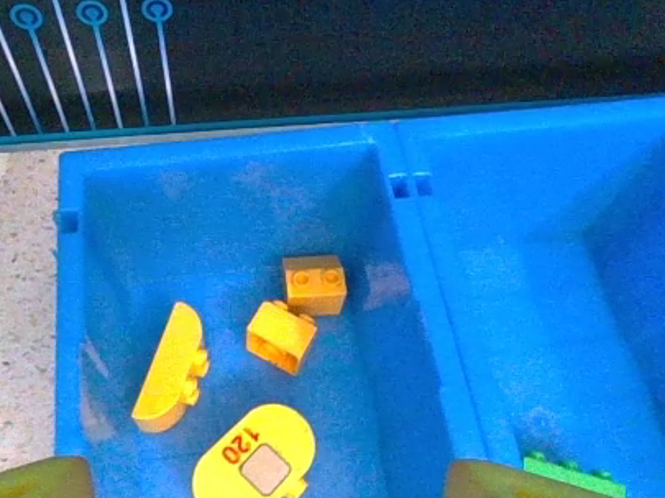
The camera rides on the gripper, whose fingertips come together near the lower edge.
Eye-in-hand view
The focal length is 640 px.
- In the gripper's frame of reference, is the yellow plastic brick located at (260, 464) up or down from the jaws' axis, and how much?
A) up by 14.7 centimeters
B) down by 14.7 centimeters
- B
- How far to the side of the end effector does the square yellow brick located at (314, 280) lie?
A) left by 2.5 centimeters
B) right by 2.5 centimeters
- B
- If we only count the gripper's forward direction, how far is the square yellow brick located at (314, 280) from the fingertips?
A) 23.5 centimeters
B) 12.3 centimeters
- A
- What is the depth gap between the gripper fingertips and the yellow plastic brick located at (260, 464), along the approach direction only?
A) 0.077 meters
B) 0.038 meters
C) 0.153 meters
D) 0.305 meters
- C
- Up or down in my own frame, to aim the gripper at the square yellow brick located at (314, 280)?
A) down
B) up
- A
